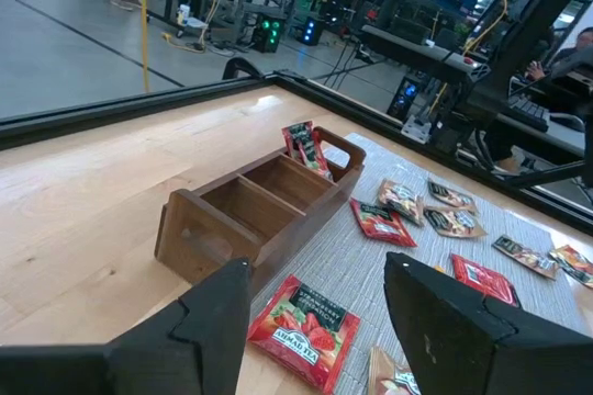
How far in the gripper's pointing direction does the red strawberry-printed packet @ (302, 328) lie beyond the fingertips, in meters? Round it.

Around 0.11 m forward.

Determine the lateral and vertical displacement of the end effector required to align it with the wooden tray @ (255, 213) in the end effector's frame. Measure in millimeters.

Aligning the claw with the wooden tray @ (255, 213) in the end effector's frame takes 34 mm left and 58 mm down.

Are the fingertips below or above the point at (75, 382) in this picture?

In the picture, the fingertips are above the point at (75, 382).

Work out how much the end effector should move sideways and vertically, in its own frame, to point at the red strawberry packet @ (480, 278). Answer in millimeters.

To line the gripper up with the red strawberry packet @ (480, 278) in its own frame, it should move 200 mm right and 150 mm down.

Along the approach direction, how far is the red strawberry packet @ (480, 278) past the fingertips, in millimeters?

About 230 mm, forward only.

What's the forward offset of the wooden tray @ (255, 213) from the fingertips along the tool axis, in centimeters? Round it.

About 19 cm, forward only.

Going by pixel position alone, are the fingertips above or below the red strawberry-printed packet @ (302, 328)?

The fingertips appear above the red strawberry-printed packet @ (302, 328) in the image.

